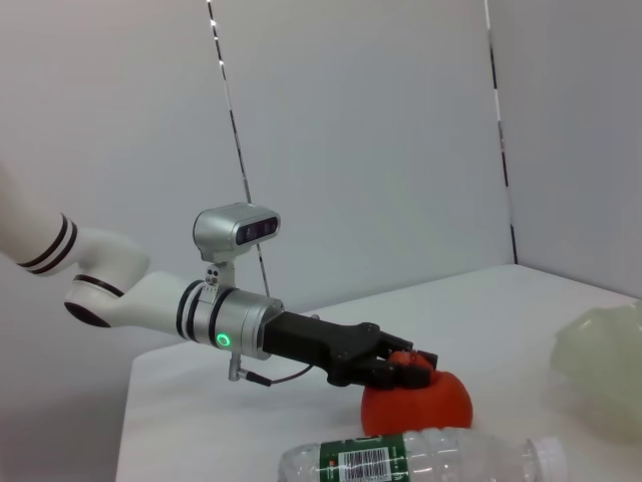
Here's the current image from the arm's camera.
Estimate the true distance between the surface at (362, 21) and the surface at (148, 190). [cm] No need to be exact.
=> 37 centimetres
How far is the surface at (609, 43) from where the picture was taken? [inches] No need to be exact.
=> 27 inches
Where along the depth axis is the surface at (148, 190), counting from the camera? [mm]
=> 816 millimetres
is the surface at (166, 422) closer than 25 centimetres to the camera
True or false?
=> False
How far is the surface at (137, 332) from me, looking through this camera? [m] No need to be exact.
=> 0.84 metres
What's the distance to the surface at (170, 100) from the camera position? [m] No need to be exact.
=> 0.80 metres
